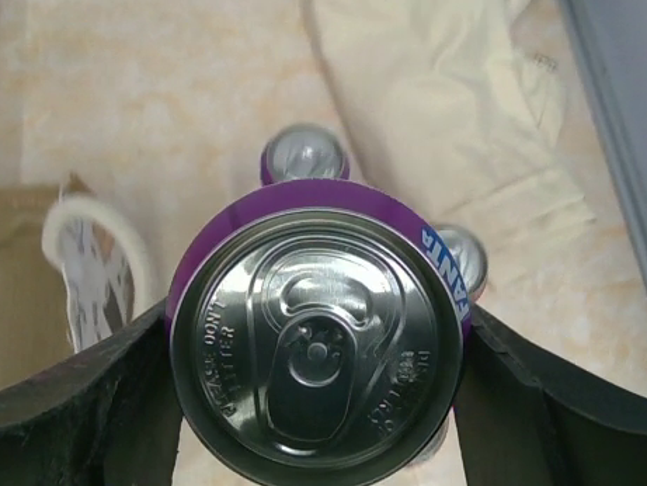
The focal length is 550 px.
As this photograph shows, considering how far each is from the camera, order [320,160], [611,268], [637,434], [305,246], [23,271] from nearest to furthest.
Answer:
[637,434] < [305,246] < [320,160] < [23,271] < [611,268]

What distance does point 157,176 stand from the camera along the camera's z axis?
1.610 ft

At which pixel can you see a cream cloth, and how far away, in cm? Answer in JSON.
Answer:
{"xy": [452, 44], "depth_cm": 48.2}

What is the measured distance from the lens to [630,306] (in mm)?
489

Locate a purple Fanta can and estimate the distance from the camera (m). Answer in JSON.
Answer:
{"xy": [319, 343], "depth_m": 0.104}

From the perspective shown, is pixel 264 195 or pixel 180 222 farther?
pixel 180 222

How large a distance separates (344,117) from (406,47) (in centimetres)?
8.4

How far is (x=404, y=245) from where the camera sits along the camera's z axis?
0.104 metres

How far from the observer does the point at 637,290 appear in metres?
0.494

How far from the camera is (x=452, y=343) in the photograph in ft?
0.351

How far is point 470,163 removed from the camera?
1.549ft

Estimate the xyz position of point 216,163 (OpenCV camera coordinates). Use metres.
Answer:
(-0.096, -0.072, 0.498)

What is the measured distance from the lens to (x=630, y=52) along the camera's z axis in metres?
0.558

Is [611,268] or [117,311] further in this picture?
[611,268]

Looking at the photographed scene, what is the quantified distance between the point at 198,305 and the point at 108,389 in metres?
0.023

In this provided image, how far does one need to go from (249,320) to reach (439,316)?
37 millimetres

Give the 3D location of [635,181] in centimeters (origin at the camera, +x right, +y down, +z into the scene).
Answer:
(32.2, -6.3, 55.3)

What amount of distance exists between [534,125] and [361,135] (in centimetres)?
16.9

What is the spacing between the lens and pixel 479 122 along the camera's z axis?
1.591 ft
